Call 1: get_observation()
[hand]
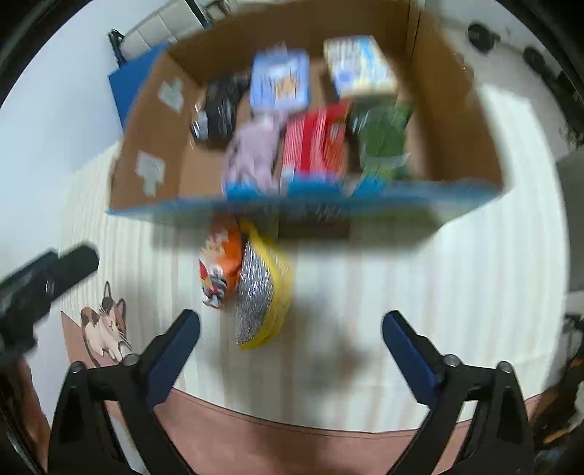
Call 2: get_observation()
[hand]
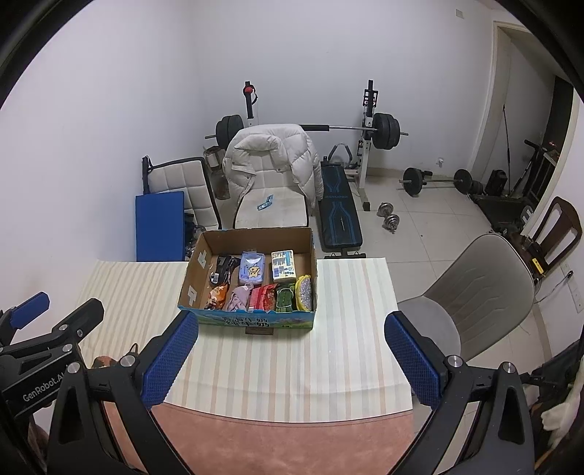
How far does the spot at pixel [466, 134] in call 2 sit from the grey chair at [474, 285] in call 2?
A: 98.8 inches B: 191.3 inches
A: 98.8 inches

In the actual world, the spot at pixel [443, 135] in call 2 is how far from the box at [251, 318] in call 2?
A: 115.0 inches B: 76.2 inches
A: 115.0 inches

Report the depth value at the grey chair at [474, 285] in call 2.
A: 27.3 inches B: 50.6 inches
A: 27.3 inches

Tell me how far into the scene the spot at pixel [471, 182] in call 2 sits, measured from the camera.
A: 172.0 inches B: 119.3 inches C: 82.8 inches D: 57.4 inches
C: 82.8 inches

